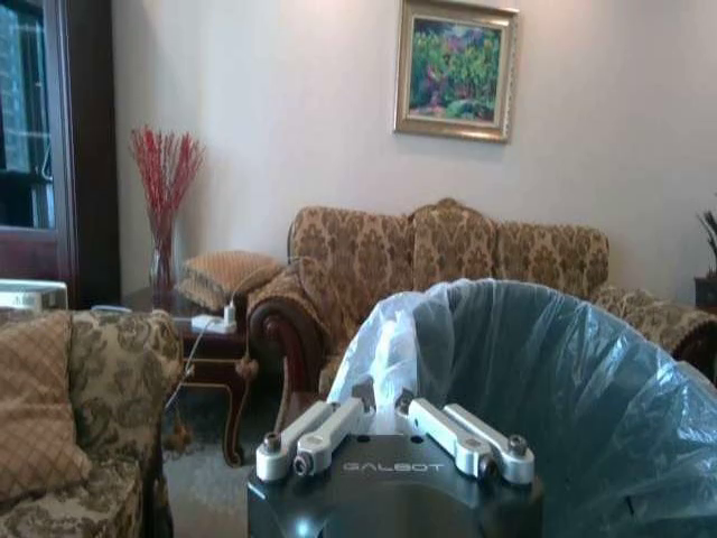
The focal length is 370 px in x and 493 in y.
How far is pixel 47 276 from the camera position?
79.16 inches

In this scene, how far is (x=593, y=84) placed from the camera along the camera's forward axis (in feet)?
8.422

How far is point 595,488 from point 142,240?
8.888 feet

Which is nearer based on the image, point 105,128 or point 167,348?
point 167,348

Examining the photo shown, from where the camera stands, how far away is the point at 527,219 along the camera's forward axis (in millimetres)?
2604

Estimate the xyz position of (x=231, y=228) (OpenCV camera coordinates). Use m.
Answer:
(-0.879, -0.228, 2.441)

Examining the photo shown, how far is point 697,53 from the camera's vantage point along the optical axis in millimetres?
2596

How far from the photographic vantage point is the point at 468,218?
2.327m

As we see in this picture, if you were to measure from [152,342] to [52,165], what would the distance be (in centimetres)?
148.8

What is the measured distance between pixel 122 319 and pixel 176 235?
4.761ft

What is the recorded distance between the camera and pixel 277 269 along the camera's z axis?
2.156 m

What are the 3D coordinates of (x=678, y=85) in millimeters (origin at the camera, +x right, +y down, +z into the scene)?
(2267, -1011, 2606)

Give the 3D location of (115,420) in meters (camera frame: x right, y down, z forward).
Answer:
(-0.684, 0.306, 1.006)

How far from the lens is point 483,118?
252.2cm

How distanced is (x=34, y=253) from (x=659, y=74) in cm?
409.4

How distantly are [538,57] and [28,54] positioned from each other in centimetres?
308.0

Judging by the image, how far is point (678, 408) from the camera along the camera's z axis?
0.218 m

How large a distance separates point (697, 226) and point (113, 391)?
364.0 cm

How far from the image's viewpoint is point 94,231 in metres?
2.161

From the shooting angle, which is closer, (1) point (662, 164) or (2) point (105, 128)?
(2) point (105, 128)

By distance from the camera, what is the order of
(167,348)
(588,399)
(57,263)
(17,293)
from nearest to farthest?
(588,399), (167,348), (17,293), (57,263)

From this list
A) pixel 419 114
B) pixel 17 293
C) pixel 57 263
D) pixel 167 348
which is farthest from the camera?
pixel 419 114
